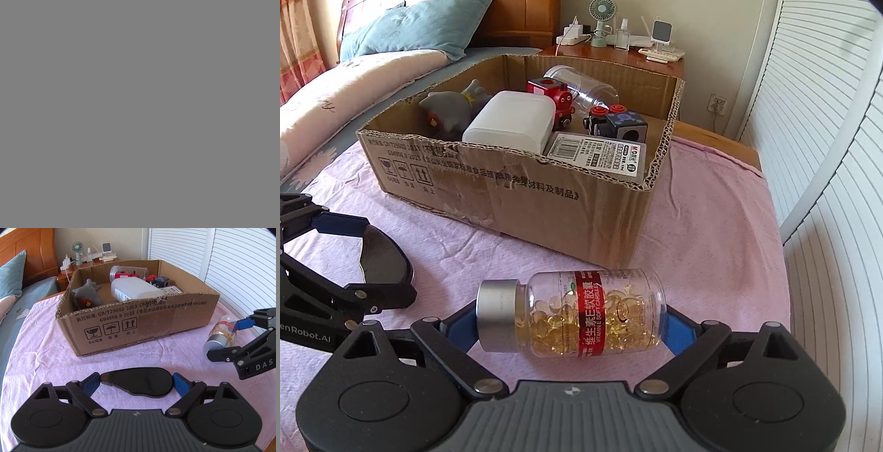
the pink cloth @ (43, 348) observed depth: 19.1 cm
nearer of the surface at (81, 294) and the black case @ (138, 384): The black case @ (138, 384)
camera range gap the surface at (57, 357) over the surface at (187, 388): 7.6 cm
the cardboard box @ (155, 324) range from camera: 18.1 cm
range the surface at (165, 401) to the pink cloth @ (43, 348): 22.0 cm
